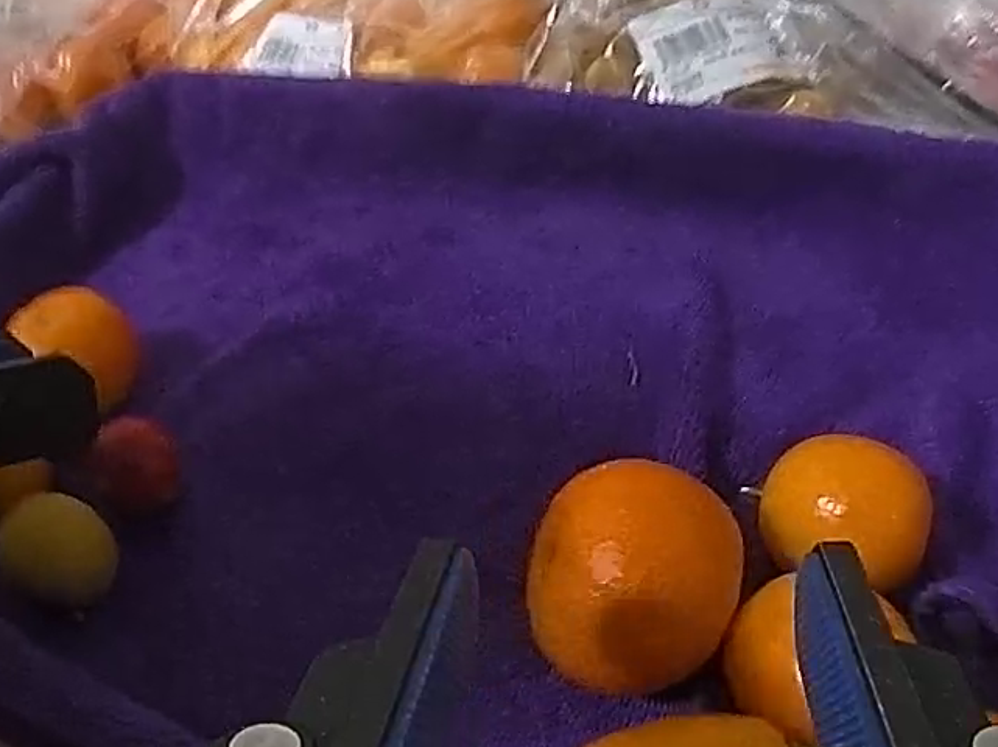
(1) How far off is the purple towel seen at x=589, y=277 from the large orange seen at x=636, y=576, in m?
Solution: 0.120 metres
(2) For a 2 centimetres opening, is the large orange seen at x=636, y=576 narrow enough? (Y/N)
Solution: N
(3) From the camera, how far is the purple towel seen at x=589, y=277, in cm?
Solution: 25.9 centimetres
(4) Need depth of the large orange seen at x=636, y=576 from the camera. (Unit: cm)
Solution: 15.3 centimetres
